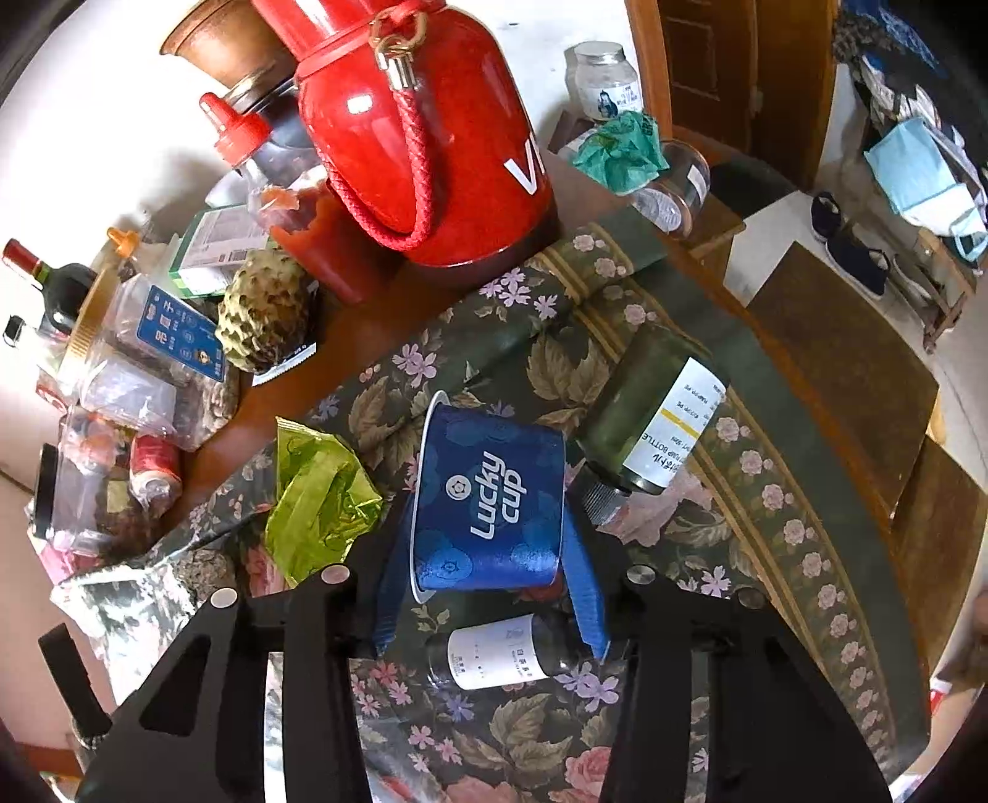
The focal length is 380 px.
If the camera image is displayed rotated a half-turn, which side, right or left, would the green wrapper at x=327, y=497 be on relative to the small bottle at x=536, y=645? right
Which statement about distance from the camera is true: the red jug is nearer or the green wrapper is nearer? the red jug is nearer
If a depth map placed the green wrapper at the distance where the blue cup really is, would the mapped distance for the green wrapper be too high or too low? too low
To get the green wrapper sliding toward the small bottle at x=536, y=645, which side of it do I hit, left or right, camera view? left
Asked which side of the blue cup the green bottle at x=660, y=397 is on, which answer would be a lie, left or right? left
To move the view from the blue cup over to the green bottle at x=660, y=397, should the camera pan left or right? right
